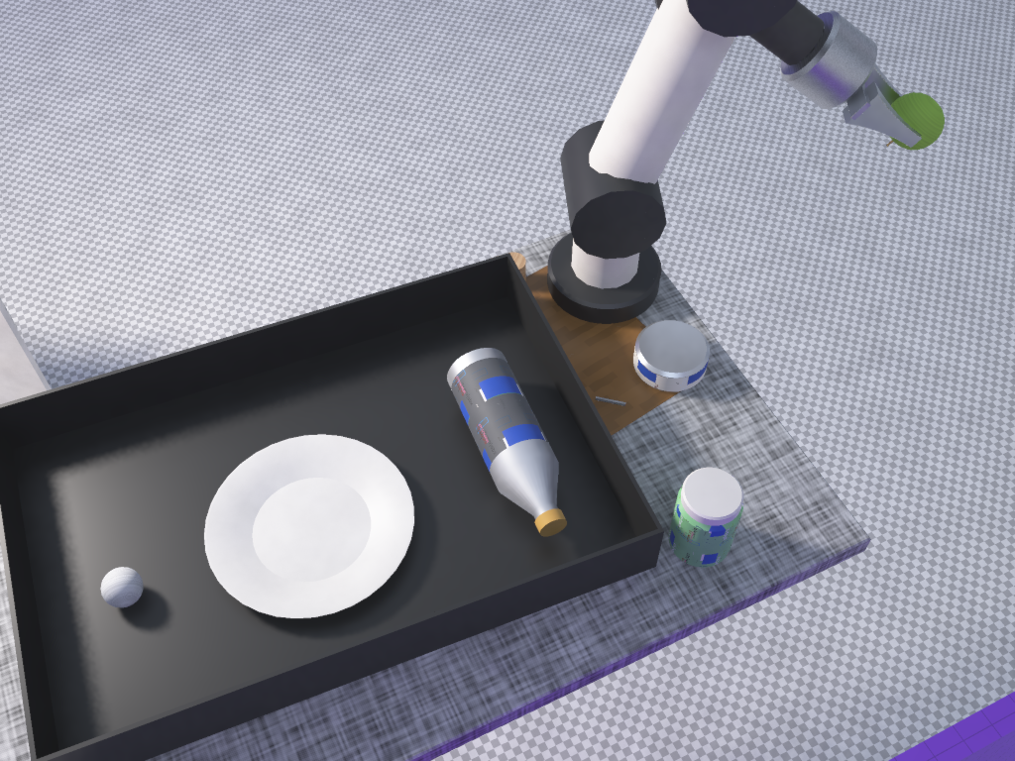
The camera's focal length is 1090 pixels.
closest to cam between the surface at (150,353) and the can at (671,356)?
Answer: The can at (671,356).
Is it the surface at (138,94) or the ball at (122,587) that's farther from the camera?
Answer: The surface at (138,94).
I'd like to know the distance between the plate at (309,526) and the can at (671,356).
Answer: 0.44 meters.
How far into the scene is the surface at (237,665), counting from the camera?
Answer: 1.05 meters.
At what distance from the camera does the surface at (553,217) appear?
Answer: 2.65 meters.
closer one? the jar at (706,517) / the surface at (281,61)
Answer: The jar at (706,517).
How far from the camera would you say the plate at (309,526) is?
Answer: 1.14 meters.
Need depth of the surface at (295,697) from the camera.
Answer: 1.02 meters.
